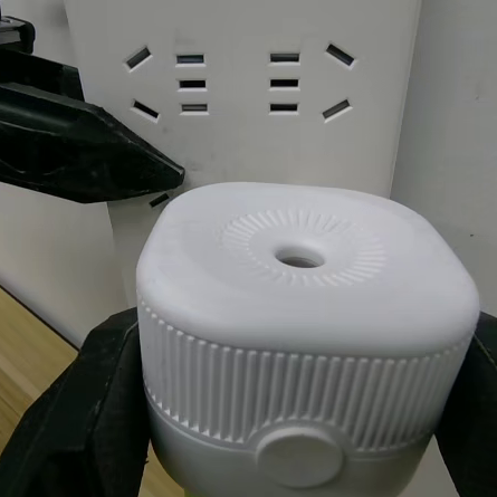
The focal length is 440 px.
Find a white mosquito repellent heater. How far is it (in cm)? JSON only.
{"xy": [302, 336], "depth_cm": 5.9}
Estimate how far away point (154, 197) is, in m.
0.144
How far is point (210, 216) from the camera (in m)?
0.087
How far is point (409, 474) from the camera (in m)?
0.076
